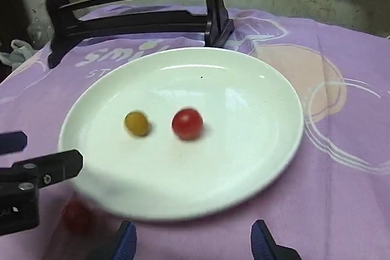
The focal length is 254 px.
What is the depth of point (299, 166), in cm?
22.4
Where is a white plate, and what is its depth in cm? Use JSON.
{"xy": [255, 168], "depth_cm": 21.6}
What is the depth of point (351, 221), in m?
0.179
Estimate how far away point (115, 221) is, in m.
0.212
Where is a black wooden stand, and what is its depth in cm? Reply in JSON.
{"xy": [144, 21], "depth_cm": 39.7}
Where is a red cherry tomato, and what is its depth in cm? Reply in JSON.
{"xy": [188, 123], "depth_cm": 23.7}
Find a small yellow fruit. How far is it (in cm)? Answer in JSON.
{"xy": [137, 123], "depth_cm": 25.5}
